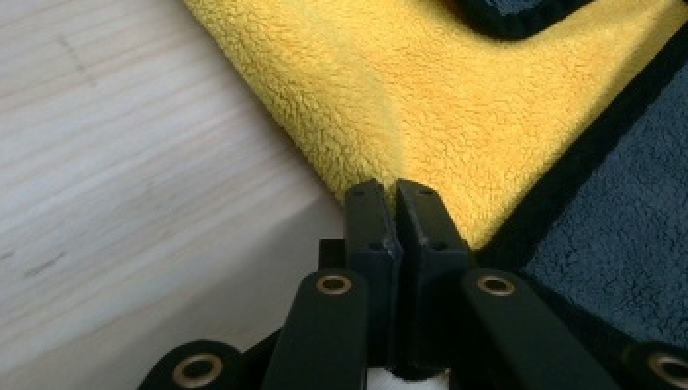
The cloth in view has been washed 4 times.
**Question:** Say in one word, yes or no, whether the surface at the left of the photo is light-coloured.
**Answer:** Yes

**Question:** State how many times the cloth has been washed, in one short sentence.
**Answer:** The cloth has been washed 4 times.

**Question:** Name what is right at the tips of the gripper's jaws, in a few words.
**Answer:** a fluffy yellow and dark blue cloth

**Question:** Need depth of the spot at pixel <34, 279> from the camera. I need it in centimeters. Just the number.
**Answer:** 10

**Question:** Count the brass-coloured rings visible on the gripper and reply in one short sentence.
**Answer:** There are four brass-coloured rings visible on the gripper.

**Question:** depth of the table @ <83, 167>
I need it in centimeters. Just the number.
**Answer:** 11

